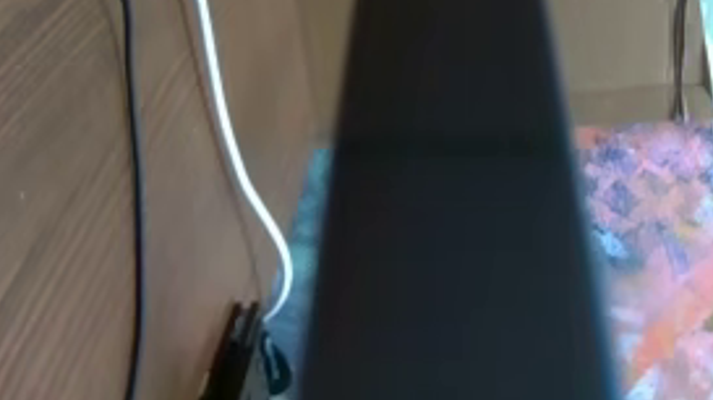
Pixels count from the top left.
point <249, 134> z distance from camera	742 millimeters
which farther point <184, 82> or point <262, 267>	point <262, 267>
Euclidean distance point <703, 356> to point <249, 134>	807 millimeters
